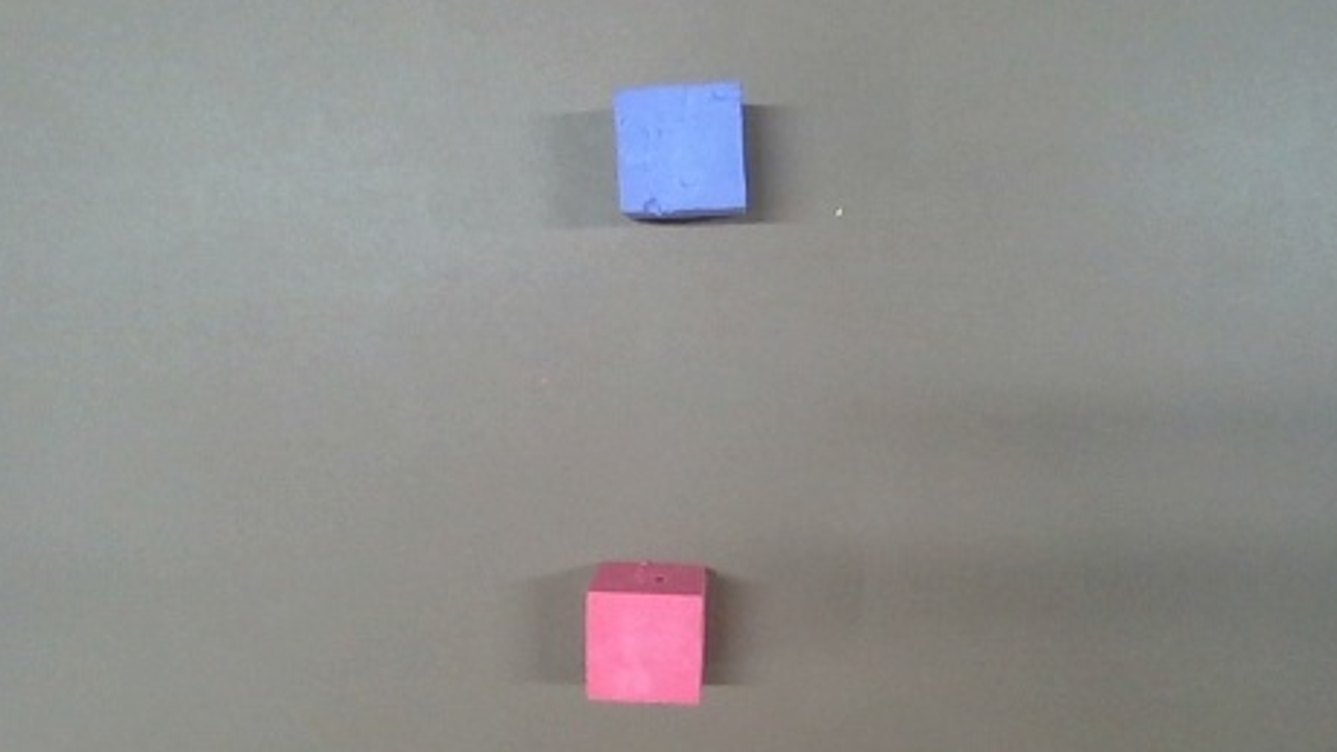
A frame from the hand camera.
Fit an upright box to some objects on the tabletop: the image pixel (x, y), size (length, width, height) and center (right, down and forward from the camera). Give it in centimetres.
1. pink cube: [645, 622], [6.6, 6.0, 5.6], [-1.0, 13.4, 60.5] cm

